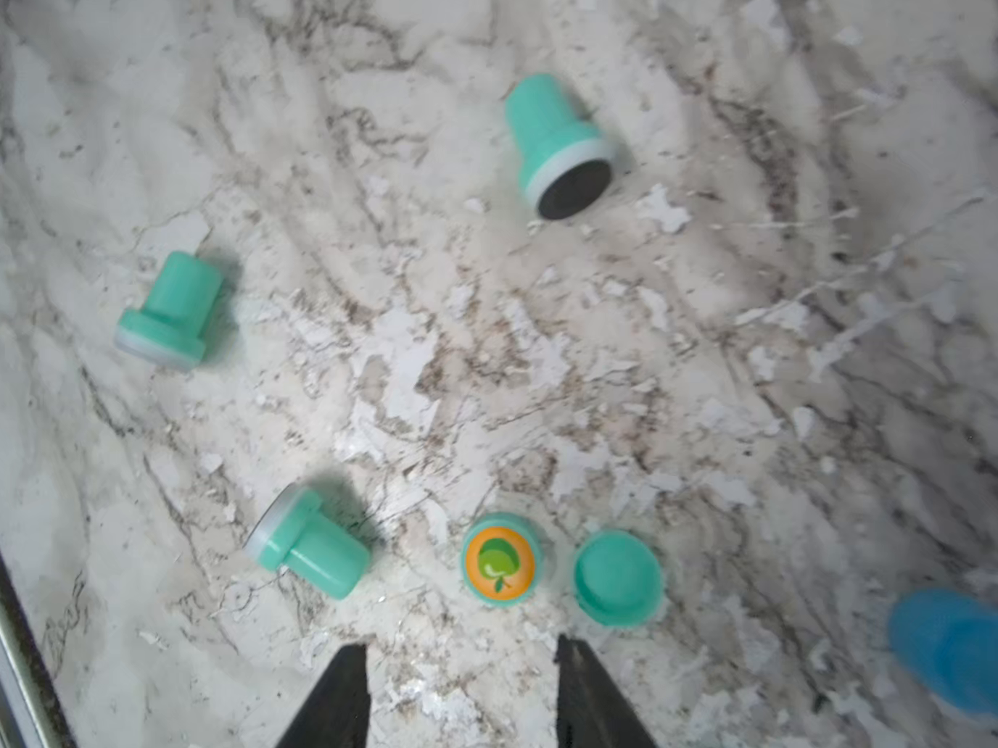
Operator: How far in the gripper's pointing direction does the small teal plastic cylinder near 326,555 lie beyond the fingertips?
Robot: ~52 mm
Operator: Is the gripper's aim off the small teal plastic cylinder near 326,555 by no more than 30 mm?
Robot: no
Operator: How far must the arm move sideways so the gripper is aligned with the round teal cap near 616,564?
Robot: right by 51 mm
